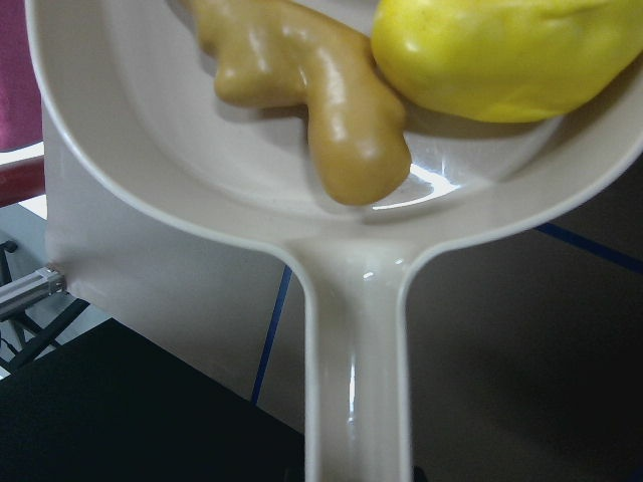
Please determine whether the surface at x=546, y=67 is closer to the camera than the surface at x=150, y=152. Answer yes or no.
yes
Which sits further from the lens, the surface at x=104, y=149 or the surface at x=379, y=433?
the surface at x=104, y=149
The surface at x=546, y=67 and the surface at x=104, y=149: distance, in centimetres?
14.0 cm
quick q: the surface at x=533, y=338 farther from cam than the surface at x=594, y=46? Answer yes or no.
yes
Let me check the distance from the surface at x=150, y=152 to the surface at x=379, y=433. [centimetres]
12.4 cm
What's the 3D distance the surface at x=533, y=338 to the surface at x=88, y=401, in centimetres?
56.6 cm
